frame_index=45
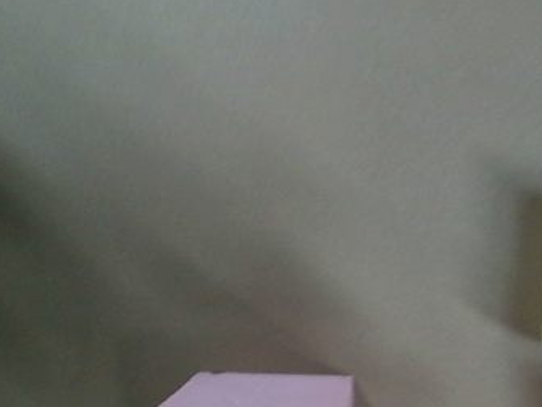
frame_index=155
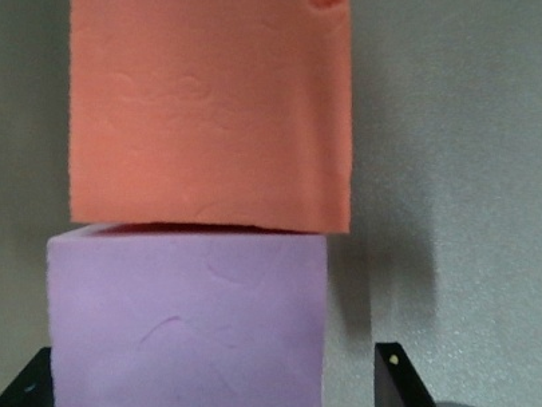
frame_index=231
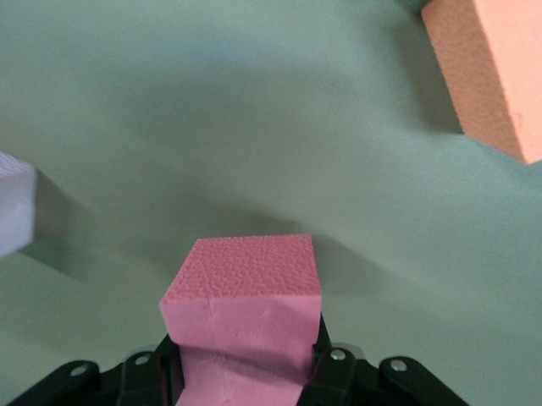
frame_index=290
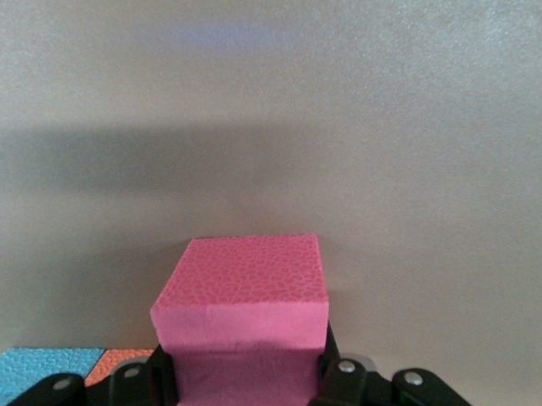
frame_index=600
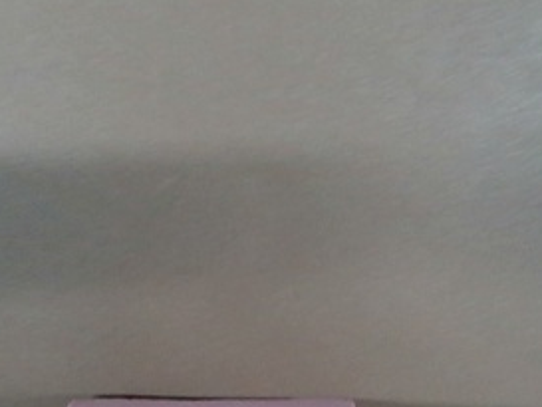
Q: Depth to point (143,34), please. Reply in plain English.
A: About 168 mm from the camera.
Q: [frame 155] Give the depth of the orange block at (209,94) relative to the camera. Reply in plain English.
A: Looks like 112 mm.
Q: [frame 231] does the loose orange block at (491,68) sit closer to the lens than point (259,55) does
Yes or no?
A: yes
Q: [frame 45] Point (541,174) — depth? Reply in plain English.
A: About 228 mm from the camera.
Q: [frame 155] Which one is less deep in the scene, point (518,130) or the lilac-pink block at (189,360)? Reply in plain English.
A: The closer one is the lilac-pink block at (189,360).
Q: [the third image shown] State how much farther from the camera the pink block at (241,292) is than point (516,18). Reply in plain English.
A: About 29 mm.
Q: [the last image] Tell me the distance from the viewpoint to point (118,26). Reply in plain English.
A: It's 168 mm away.
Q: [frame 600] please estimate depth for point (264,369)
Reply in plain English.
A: Point (264,369) sits about 171 mm away.
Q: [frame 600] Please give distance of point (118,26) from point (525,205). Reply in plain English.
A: I'd say 96 mm.
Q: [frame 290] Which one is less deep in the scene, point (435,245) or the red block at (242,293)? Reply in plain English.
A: The red block at (242,293), it seems.
